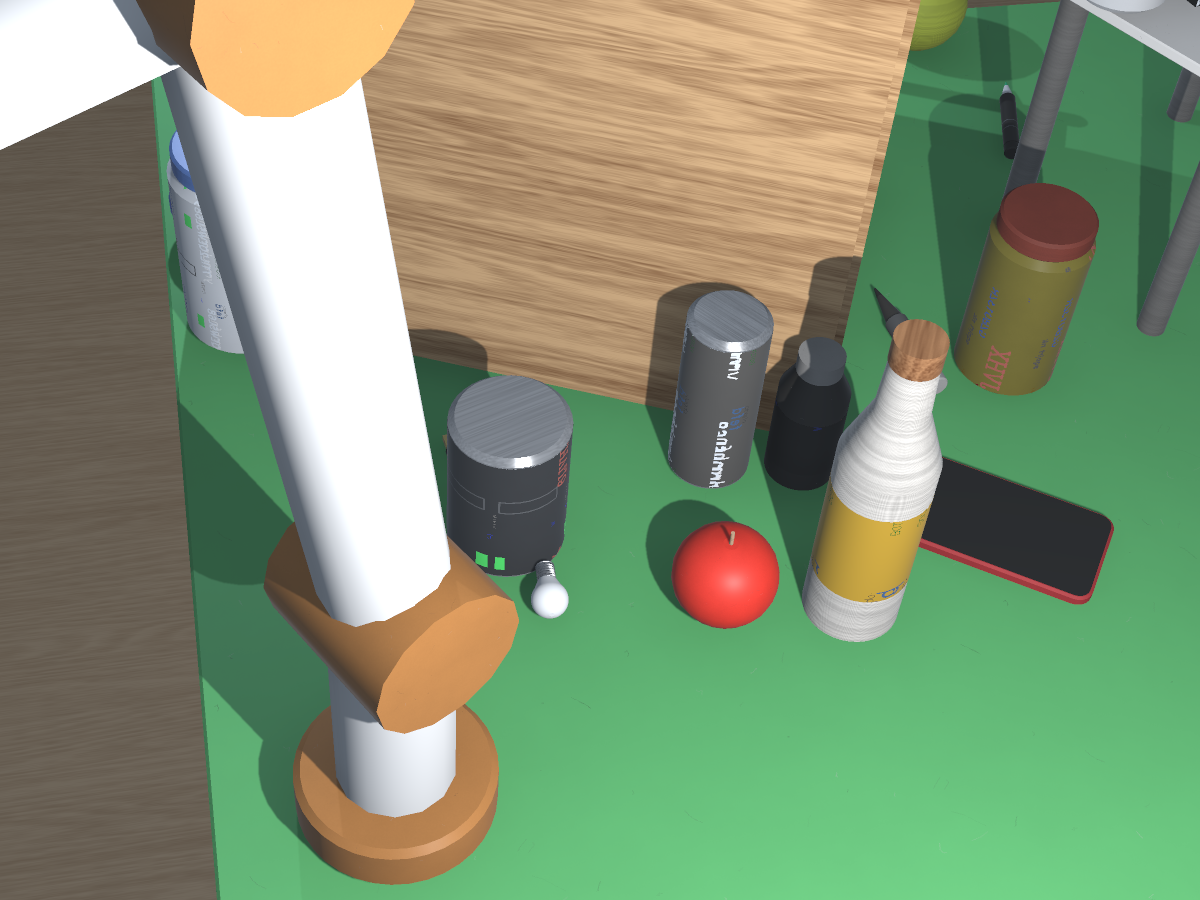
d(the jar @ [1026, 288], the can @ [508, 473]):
37.2 cm
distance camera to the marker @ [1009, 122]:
147.2 cm
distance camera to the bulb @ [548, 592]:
112.4 cm
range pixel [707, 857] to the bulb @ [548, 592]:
18.8 cm
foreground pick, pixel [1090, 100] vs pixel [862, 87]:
pixel [862, 87]
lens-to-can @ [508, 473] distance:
108.0 cm
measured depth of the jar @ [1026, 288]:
121.0 cm
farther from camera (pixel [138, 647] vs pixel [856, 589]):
pixel [138, 647]
